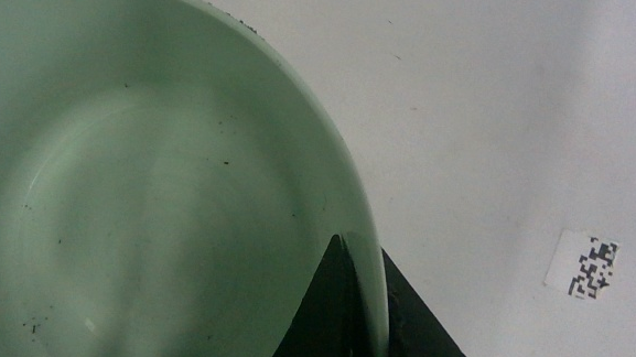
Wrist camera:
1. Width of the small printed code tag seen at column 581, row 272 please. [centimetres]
~1.8 cm
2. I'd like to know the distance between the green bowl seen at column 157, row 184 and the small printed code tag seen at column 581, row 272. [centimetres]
~12.3 cm
